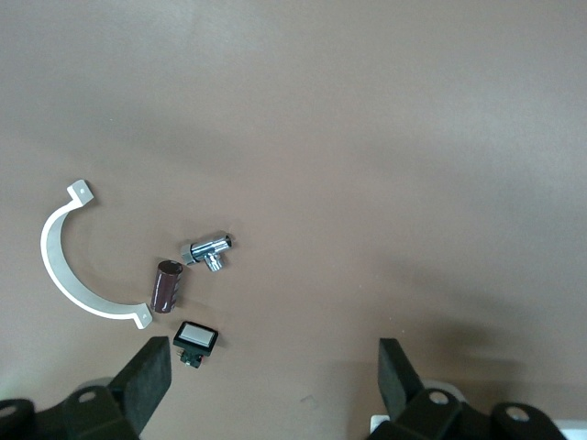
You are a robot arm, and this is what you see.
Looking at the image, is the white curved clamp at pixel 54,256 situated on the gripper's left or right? For the white curved clamp at pixel 54,256, it's left.
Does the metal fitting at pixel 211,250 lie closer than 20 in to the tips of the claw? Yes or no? Yes.
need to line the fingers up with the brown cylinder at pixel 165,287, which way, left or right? The brown cylinder at pixel 165,287? left.
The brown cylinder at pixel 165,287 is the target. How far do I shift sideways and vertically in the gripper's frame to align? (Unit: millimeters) In the gripper frame, pointing the fingers straight at the brown cylinder at pixel 165,287 calls for a shift of 148 mm to the left and 37 mm down.
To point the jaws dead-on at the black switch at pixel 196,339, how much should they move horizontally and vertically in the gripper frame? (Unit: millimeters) In the gripper frame, pointing the fingers straight at the black switch at pixel 196,339 calls for a shift of 118 mm to the left and 111 mm down.
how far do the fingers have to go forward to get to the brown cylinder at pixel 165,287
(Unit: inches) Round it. Roughly 10 in ahead of the tips.
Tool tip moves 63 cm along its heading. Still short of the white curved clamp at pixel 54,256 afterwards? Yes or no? No.
